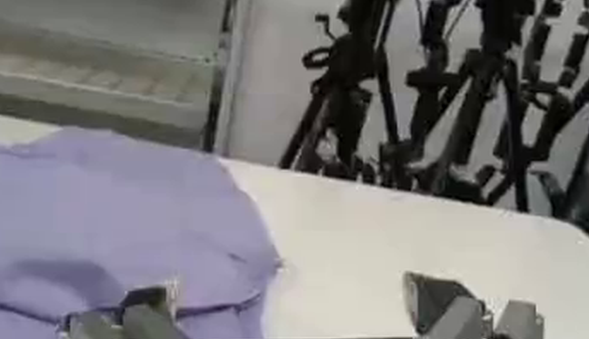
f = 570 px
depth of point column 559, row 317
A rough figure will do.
~44 centimetres

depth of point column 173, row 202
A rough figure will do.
~48 centimetres

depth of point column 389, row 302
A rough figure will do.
~41 centimetres

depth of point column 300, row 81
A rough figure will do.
~137 centimetres

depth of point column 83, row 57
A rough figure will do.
~118 centimetres

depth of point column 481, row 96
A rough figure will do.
~112 centimetres

